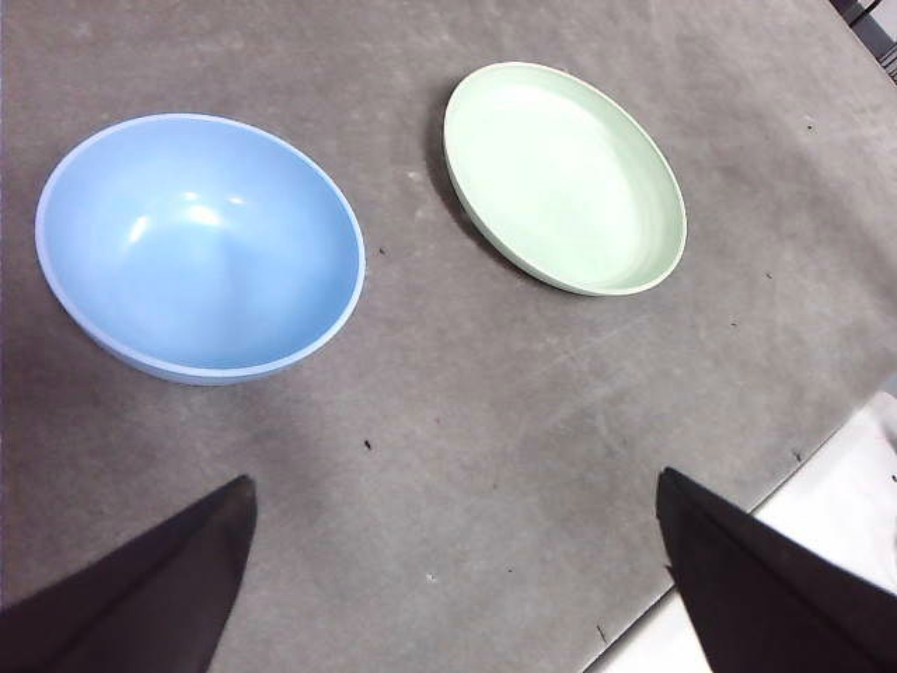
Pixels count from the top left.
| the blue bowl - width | 13.3 cm |
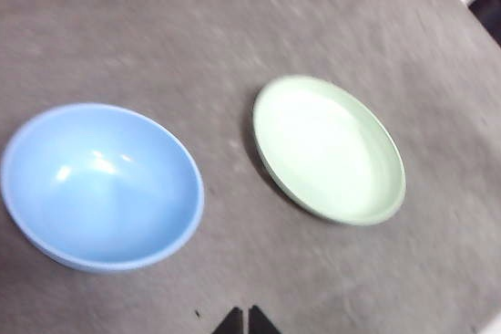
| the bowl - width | 13.8 cm |
